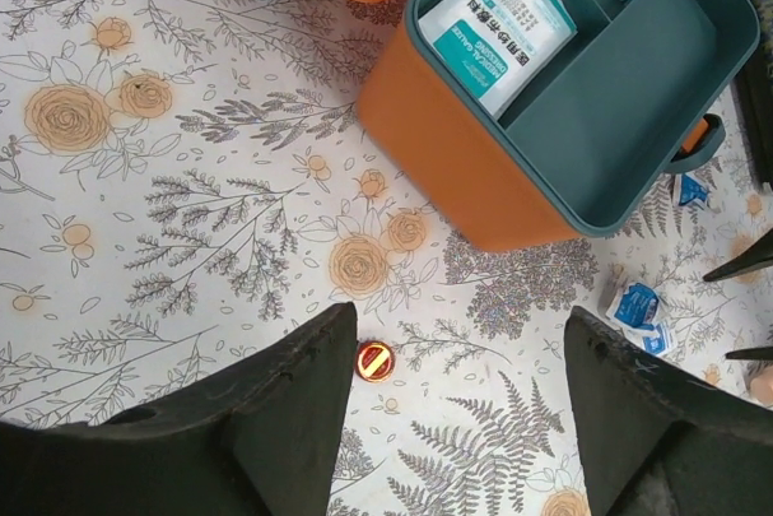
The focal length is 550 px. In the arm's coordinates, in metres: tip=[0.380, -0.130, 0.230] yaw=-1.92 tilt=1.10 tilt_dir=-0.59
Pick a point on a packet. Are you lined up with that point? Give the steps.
Packet: at (497, 27)
Going straight down, the gripper lands at: (317, 331)
Offset right in the picture ≈ 0.065 m
Offset up in the picture ≈ 0.157 m
Picture right, in the arm's axes = (cos(yaw), sin(yaw)) = (cos(-1.92), sin(-1.92)) = (-0.342, -0.940)
Picture up, in the arm's axes = (-sin(yaw), cos(yaw)) = (0.940, -0.342)
Move = offset right × picture right + offset up × picture up = 0.065 × (-0.342, -0.940) + 0.157 × (0.940, -0.342) = (0.125, -0.115) m
New position = tip + move = (0.380, -0.130) + (0.125, -0.115) = (0.505, -0.245) m
Length of the move = √(0.125² + (-0.115)²) = 0.170 m
Lined up (within 0.02 m)? 0.170 ≥ 0.02, so no
